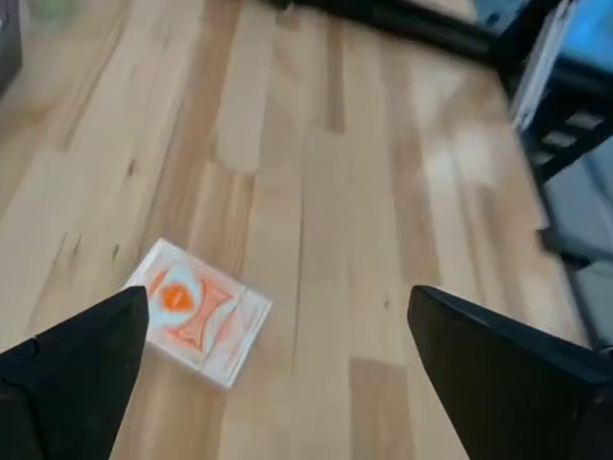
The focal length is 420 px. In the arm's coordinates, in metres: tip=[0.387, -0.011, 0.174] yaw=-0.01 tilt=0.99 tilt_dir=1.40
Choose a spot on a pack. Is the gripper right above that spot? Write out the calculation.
Pack: at (201, 311)
Going straight down, the gripper lands at: (195, 430)
Gap right in the image: about -0.005 m
Gap up in the image: about 0.068 m
Image right, in the arm's axes = (cos(yaw), sin(yaw)) = (cos(-0.01), sin(-0.01)) = (1.000, -0.010)
Image up, in the arm's axes = (-sin(yaw), cos(yaw)) = (0.010, 1.000)
Move = gap right * image right + gap up * image up = -0.005 * (1.000, -0.010) + 0.068 * (0.010, 1.000) = (-0.004, 0.068) m
Goal = tip + move = (0.387, -0.011) + (-0.004, 0.068) = (0.383, 0.057) m
Distance to move = sqrt((-0.004)^2 + 0.068^2) = 0.068 m
Lined up (within 0.02 m)? 0.068 >= 0.02, so no
